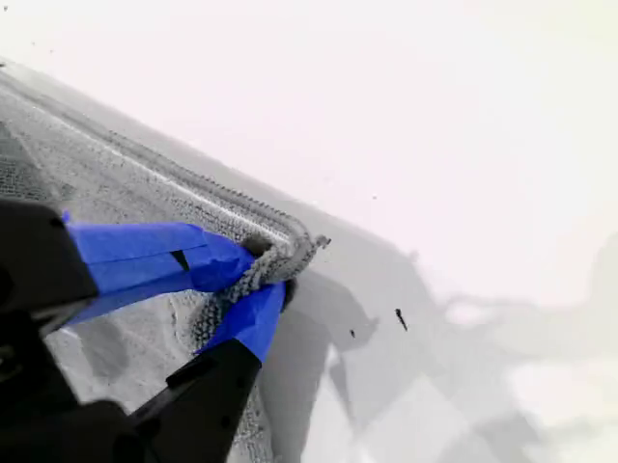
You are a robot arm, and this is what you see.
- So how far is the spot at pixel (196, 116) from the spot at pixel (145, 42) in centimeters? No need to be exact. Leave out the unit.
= 4
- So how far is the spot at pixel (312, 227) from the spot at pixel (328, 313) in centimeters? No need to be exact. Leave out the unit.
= 3
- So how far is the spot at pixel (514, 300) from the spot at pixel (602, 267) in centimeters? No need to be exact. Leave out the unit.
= 3
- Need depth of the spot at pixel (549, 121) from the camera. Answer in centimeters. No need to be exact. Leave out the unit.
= 13
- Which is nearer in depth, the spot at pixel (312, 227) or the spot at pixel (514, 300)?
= spot at pixel (514, 300)
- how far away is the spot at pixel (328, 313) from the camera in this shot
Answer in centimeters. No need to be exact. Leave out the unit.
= 17
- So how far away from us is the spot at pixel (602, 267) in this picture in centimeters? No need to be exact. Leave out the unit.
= 13
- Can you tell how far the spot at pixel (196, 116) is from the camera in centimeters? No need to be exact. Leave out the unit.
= 17
